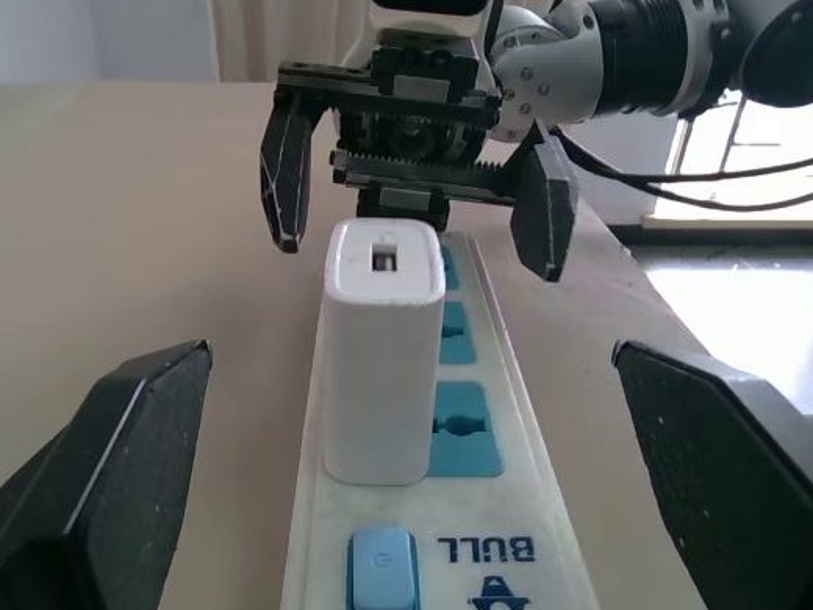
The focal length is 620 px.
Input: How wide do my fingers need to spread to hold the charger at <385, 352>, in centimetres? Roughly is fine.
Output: Approximately 2 cm.
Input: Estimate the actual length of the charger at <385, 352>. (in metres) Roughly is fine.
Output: Approximately 0.06 m.
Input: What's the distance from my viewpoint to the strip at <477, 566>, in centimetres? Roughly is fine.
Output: Approximately 12 cm.
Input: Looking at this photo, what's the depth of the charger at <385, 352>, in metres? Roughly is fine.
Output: Approximately 0.12 m.
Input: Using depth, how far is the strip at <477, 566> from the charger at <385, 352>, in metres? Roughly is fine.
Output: Approximately 0.04 m.
